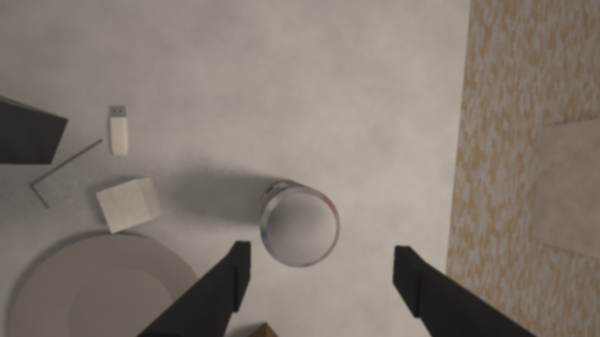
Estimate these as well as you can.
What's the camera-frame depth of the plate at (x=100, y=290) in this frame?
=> ~0.294 metres
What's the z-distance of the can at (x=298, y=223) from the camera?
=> ~0.189 metres
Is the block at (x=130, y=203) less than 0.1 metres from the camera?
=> no
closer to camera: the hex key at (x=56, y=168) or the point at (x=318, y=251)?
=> the point at (x=318, y=251)
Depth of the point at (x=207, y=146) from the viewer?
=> ~0.311 metres
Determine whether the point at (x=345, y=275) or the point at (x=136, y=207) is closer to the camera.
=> the point at (x=136, y=207)
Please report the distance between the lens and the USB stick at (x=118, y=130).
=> ~0.293 metres
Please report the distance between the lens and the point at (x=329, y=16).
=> ~0.328 metres
